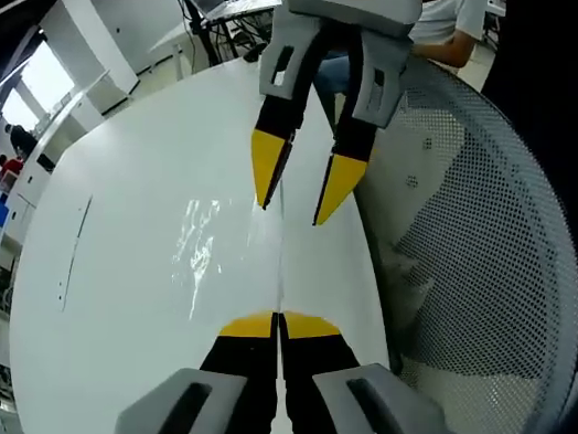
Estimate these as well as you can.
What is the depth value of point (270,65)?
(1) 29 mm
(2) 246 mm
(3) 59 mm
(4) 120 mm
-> (4)
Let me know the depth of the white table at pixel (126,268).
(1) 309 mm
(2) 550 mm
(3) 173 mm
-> (1)
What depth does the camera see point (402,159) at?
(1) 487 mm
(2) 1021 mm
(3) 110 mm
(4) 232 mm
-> (4)
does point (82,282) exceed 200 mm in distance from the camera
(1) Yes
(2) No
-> (1)
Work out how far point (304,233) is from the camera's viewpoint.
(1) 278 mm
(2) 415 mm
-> (1)
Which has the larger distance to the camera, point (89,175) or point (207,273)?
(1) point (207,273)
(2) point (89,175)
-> (2)
